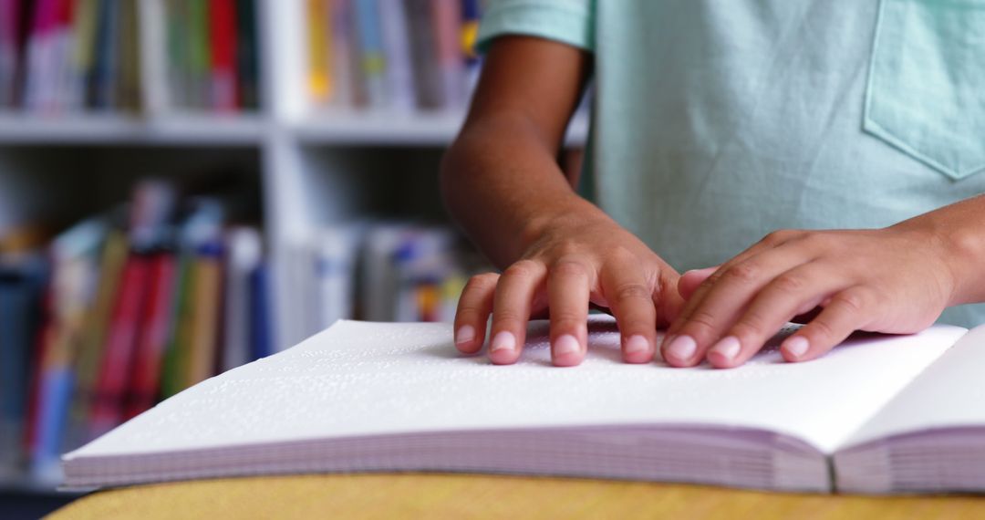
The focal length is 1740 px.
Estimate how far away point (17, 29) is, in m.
1.429
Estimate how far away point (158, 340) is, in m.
1.392
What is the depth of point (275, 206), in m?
1.361
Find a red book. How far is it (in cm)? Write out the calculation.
Pixel: (119, 346)
Edge pixels: (99, 434), (139, 255)
Size in the image = sqrt((139 - 99)^2 + (434 - 255)^2) = 183 px
Real size ≈ 14.7 cm
Depth = focal length * real size / size in the image = 1740 * 14.7 / 183 = 139.8 cm
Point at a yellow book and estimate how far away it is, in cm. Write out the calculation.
Pixel: (204, 319)
Edge pixels: (198, 382), (210, 255)
Size in the image = sqrt((210 - 198)^2 + (382 - 255)^2) = 128 px
Real size ≈ 10.2 cm
Depth = focal length * real size / size in the image = 1740 * 10.2 / 128 = 138.7 cm
